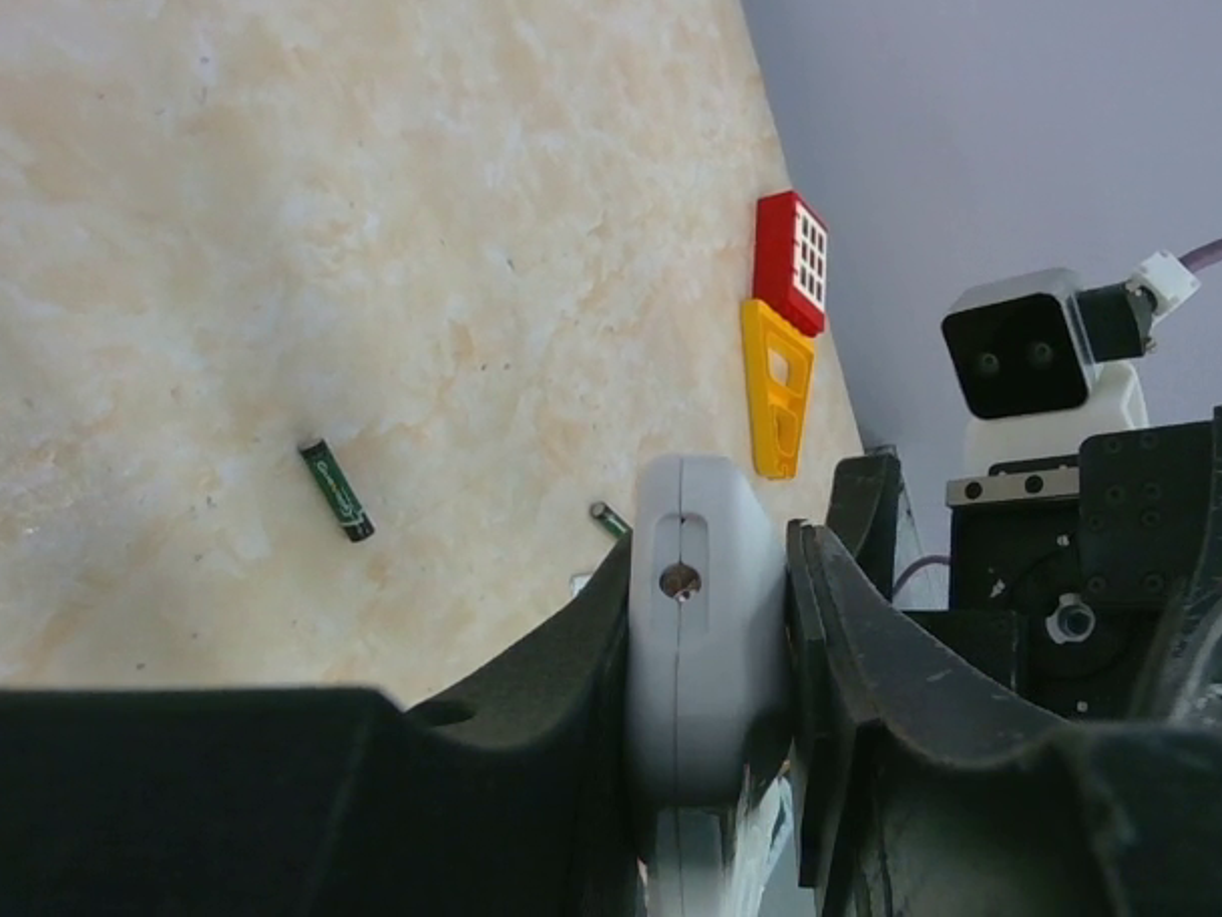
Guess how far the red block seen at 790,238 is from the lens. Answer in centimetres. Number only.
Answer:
66.9
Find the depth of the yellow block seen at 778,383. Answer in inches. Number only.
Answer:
25.9
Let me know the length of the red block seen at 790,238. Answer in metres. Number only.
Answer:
0.103
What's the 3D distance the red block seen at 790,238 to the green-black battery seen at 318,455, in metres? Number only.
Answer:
0.425
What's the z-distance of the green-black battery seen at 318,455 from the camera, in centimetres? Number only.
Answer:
33.1
